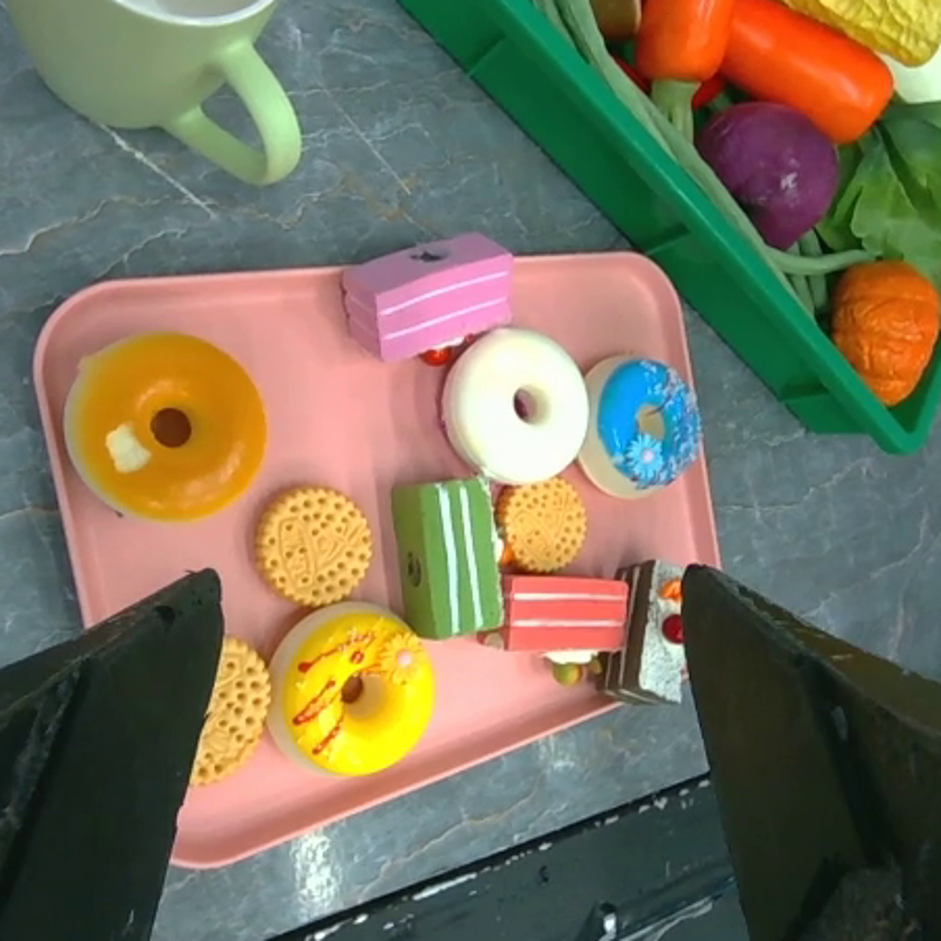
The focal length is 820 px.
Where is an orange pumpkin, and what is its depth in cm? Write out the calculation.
Pixel: (885, 304)
Opposite edges: (886, 261), (886, 404)
Apparent size = 404 - 261 = 143 px
Actual size ≈ 7.6 cm
Distance from the camera = focal length · actual size / apparent size = 820 · 7.6 / 143 = 43.6 cm
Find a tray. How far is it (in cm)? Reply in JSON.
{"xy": [352, 419], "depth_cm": 34.5}
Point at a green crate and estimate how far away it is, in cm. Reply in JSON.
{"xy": [486, 23], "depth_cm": 34.1}
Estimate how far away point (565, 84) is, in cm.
33.8
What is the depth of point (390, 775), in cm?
34.3
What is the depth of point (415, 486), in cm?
33.6
